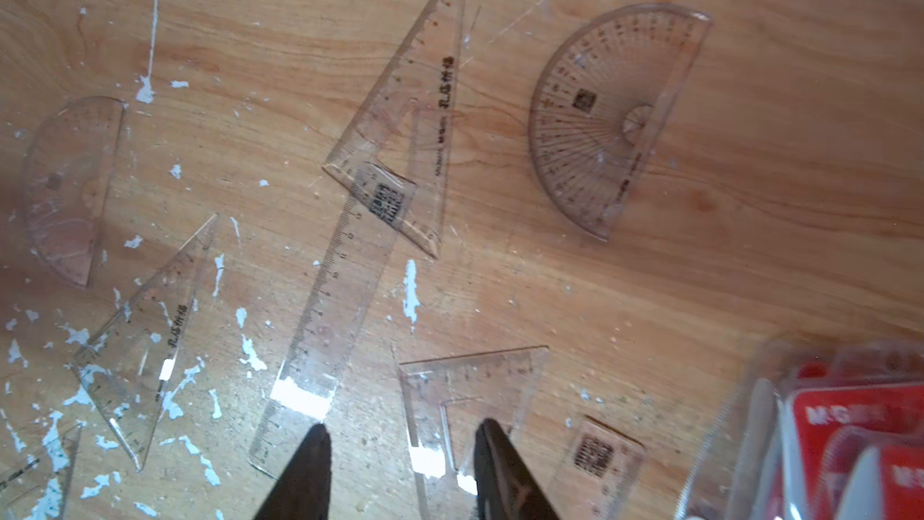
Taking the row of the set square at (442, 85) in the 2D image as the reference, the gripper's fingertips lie below it.
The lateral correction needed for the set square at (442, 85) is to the right.
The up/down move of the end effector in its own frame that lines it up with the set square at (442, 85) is 6 cm up.
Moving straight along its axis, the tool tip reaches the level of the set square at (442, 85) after 13 cm.
